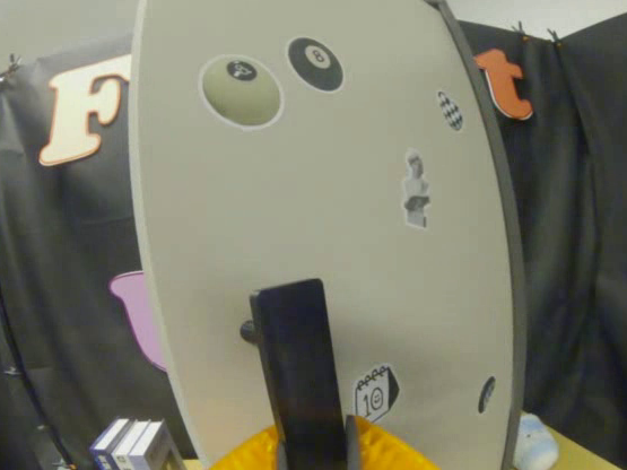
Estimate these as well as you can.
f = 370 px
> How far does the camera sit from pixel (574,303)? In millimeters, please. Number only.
977
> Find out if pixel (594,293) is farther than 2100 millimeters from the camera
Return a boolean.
False
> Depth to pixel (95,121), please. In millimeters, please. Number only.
778
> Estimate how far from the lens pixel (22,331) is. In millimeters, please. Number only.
676
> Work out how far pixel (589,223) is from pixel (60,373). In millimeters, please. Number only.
1626
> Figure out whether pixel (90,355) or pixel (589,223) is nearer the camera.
pixel (90,355)
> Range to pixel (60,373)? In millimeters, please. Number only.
695
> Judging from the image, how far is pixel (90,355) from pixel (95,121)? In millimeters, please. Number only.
658
